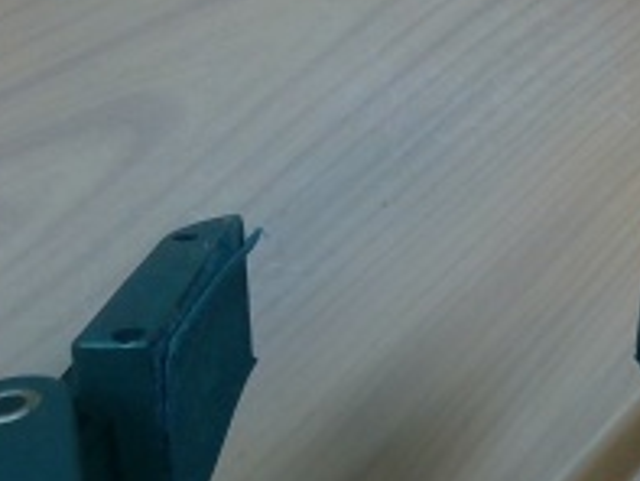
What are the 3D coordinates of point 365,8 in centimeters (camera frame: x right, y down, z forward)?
(1.2, -5.8, 17.4)

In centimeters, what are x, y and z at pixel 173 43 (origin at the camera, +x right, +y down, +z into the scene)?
(-3.4, -4.6, 16.9)

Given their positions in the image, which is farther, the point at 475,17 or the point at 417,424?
the point at 475,17

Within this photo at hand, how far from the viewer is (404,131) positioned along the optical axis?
161mm

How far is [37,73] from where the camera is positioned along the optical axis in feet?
0.542

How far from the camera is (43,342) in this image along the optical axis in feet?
0.467

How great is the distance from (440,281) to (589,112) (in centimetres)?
5.8

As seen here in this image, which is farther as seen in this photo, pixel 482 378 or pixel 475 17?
pixel 475 17

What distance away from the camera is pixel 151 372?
0.070 meters

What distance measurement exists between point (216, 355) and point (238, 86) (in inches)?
3.70

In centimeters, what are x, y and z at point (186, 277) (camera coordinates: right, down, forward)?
(-1.5, 0.4, 8.3)

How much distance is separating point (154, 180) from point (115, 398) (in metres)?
0.091

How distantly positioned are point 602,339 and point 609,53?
74mm

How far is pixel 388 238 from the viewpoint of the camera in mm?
151

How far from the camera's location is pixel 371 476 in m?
0.133

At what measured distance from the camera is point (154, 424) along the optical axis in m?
0.071

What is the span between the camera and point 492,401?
0.138m

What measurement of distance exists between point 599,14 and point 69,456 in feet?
0.541

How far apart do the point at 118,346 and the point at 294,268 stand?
8.0 centimetres

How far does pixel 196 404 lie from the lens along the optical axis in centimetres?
7.9

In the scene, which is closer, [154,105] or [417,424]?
[417,424]
